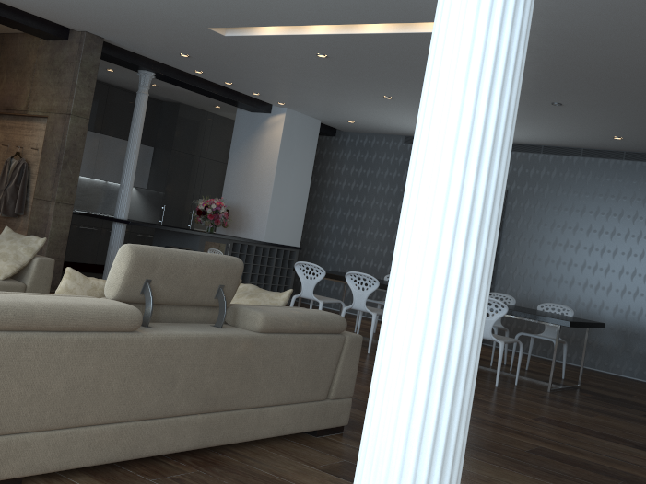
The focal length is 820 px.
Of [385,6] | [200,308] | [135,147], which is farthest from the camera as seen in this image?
[135,147]

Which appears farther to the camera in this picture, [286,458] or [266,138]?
[266,138]

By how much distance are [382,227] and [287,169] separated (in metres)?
1.91

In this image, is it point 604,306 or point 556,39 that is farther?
point 604,306

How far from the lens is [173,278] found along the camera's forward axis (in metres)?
3.76

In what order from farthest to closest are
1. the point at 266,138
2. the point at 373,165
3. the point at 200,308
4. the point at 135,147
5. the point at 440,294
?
1. the point at 373,165
2. the point at 266,138
3. the point at 135,147
4. the point at 200,308
5. the point at 440,294

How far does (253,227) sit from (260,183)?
68 centimetres

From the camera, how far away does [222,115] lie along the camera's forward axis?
14.4 meters

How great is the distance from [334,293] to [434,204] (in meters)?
12.3

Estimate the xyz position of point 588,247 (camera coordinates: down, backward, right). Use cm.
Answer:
(8, -1143, 364)

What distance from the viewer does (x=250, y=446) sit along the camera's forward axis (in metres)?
4.20

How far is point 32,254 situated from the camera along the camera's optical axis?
641 cm

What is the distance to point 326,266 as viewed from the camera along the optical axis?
13806mm

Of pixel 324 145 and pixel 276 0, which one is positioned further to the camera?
pixel 324 145

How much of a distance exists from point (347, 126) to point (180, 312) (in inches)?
377

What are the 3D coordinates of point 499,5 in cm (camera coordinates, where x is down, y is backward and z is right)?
(-40, -137, 30)

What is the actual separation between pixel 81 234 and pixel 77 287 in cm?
908

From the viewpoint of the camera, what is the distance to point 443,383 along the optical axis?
1.37 m

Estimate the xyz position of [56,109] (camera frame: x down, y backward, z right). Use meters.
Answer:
(-1.53, -9.24, -3.07)

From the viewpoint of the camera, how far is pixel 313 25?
727cm

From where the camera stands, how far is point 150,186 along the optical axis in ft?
45.1

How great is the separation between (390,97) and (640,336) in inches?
180

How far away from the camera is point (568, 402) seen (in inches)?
306
